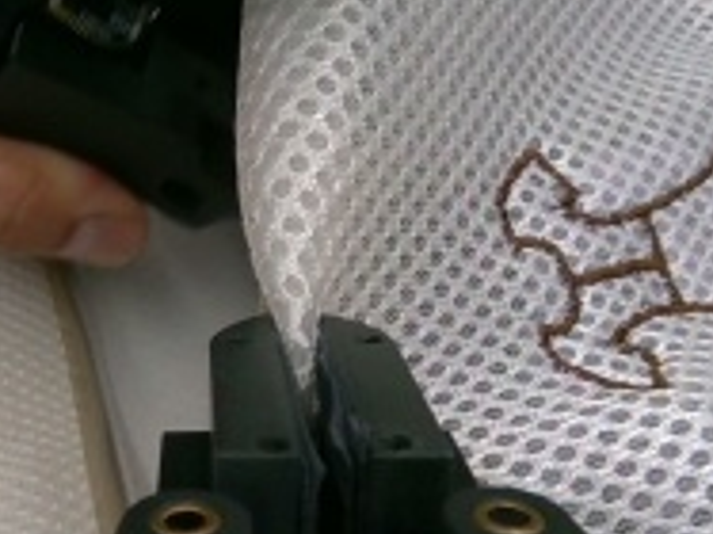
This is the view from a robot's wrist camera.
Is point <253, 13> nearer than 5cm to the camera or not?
No

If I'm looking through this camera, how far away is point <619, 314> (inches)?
The camera is 7.1in from point <619, 314>.

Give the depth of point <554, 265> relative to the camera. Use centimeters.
Estimated at 18.1cm.

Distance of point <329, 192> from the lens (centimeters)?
Around 12.4cm.

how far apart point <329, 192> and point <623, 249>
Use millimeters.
That's roughly 93mm.

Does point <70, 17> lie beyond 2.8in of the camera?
Yes

